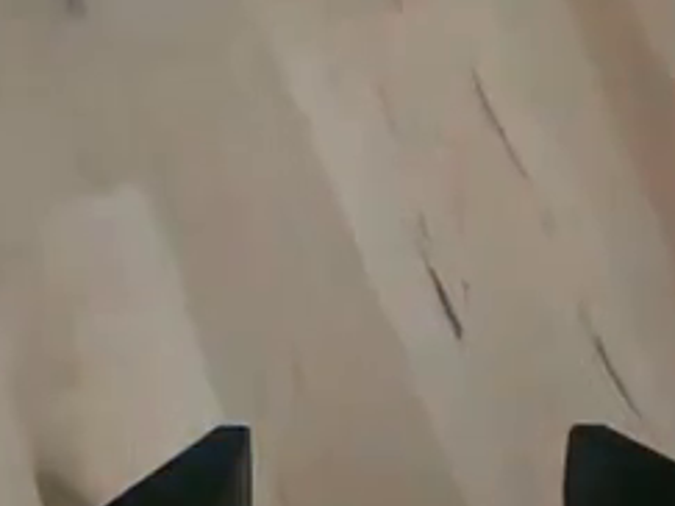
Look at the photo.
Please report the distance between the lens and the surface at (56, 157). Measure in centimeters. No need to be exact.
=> 22 centimetres
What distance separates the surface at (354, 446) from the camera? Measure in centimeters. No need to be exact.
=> 20 centimetres
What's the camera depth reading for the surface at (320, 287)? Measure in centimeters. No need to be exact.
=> 21 centimetres
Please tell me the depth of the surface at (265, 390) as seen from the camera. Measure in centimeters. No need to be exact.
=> 20 centimetres
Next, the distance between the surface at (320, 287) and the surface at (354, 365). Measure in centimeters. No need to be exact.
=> 2 centimetres
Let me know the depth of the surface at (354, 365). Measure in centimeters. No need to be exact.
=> 20 centimetres
